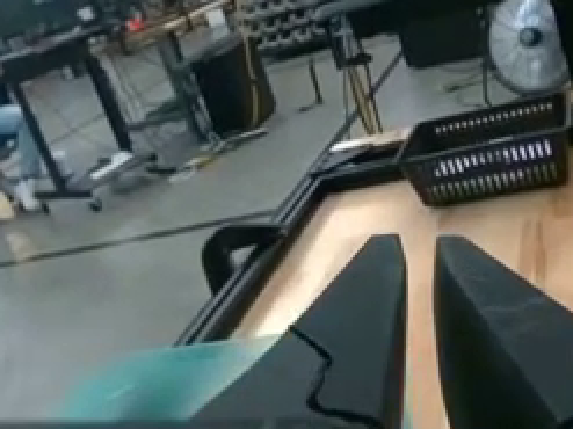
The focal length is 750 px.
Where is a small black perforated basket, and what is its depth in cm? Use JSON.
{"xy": [479, 154], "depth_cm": 63.5}
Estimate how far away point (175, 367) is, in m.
0.42
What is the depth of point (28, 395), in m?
2.38
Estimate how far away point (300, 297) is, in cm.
58.3
